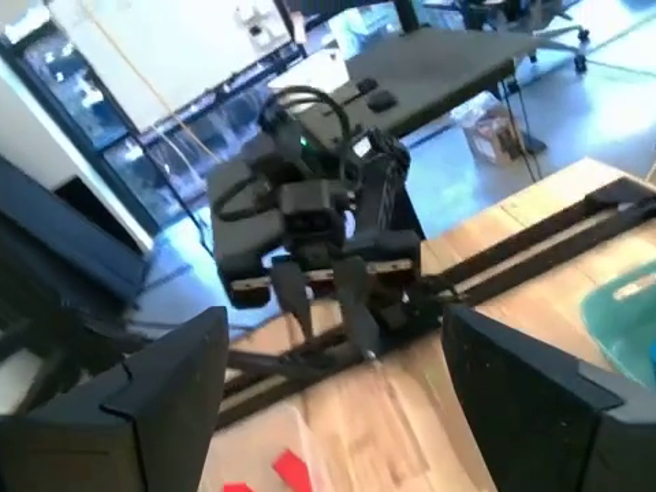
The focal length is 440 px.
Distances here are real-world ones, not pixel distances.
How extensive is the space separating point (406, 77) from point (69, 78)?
311.1 centimetres

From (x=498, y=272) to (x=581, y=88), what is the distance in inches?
102.58

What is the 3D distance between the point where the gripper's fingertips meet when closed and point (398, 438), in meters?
0.474

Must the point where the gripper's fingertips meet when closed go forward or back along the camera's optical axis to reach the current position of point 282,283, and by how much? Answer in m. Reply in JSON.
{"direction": "forward", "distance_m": 0.300}

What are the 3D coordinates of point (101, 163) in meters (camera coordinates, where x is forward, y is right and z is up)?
(3.502, -1.854, 0.678)

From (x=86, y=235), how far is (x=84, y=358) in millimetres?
2994

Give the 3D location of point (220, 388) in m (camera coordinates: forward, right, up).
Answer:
(0.098, -0.024, -0.032)

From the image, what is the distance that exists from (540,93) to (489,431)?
3.258 metres

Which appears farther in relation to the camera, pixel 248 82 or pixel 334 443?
pixel 248 82

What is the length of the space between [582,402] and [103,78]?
3.433m

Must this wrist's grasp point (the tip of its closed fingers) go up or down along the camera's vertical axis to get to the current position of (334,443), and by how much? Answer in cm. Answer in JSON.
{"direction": "down", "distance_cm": 23.0}

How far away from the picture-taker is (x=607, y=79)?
266.9 cm

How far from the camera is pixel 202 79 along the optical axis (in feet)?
9.806

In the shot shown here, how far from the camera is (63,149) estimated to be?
10.362 feet

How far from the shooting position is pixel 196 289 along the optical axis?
2867 millimetres

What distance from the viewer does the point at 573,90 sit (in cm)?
273.0

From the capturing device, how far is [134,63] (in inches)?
112.72

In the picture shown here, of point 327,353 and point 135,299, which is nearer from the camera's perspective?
point 327,353

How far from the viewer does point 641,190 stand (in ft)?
2.082

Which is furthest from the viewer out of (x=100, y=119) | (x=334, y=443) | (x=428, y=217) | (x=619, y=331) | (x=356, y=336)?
(x=100, y=119)

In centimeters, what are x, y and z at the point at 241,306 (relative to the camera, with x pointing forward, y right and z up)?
(44.5, -8.8, -6.2)

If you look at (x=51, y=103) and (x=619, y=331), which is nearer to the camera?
(x=619, y=331)

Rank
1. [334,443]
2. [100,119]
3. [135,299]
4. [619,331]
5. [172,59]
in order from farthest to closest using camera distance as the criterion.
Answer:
[100,119] > [135,299] > [172,59] > [334,443] > [619,331]

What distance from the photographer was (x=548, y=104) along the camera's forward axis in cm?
274.4

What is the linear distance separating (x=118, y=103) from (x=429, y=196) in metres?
2.224

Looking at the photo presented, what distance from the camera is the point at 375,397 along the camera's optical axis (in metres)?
0.586

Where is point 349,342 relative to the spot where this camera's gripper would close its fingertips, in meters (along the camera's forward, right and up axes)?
(0.546, 0.027, -0.123)
